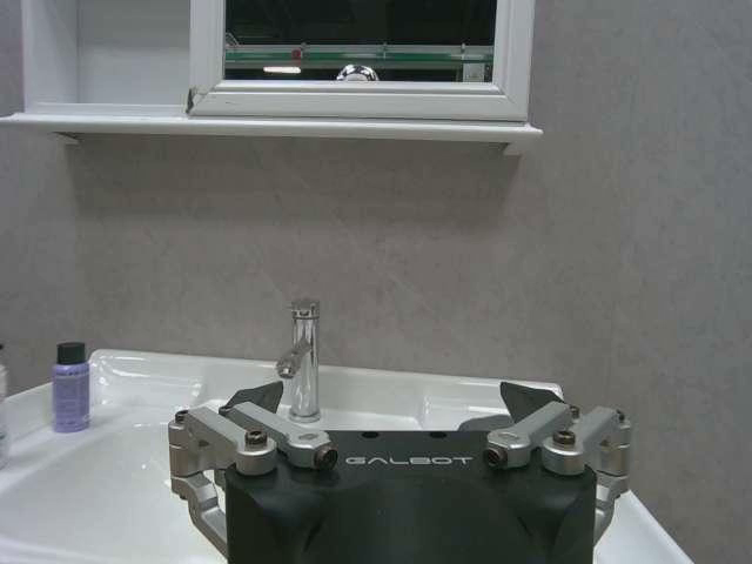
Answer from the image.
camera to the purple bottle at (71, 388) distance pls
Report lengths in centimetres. It's about 63.2 cm away.
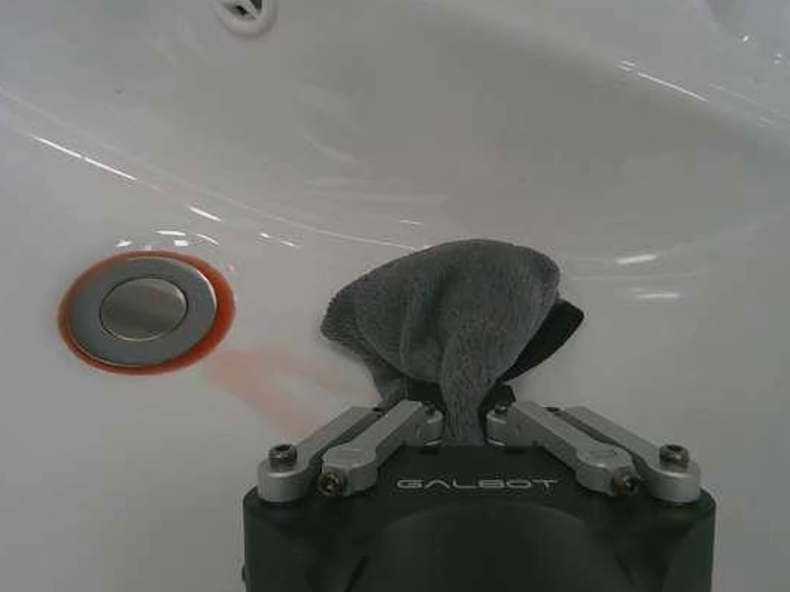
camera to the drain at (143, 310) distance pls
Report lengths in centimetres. It's about 25.1 cm away.
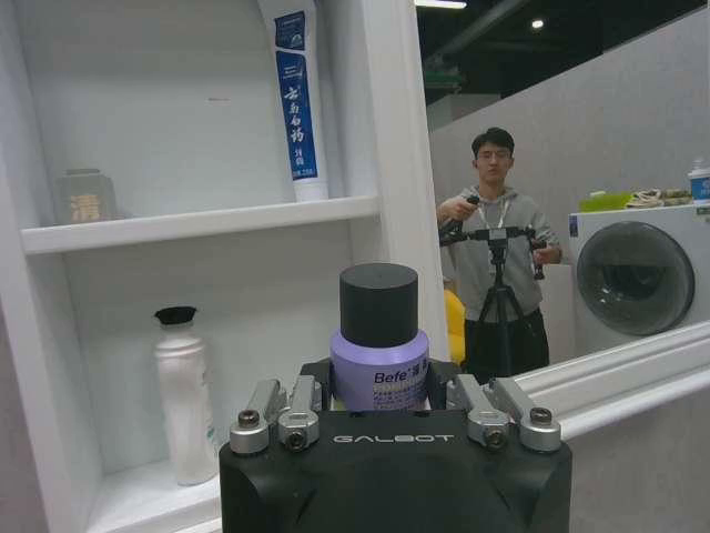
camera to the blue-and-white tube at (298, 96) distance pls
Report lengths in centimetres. It's about 40.0 cm away.
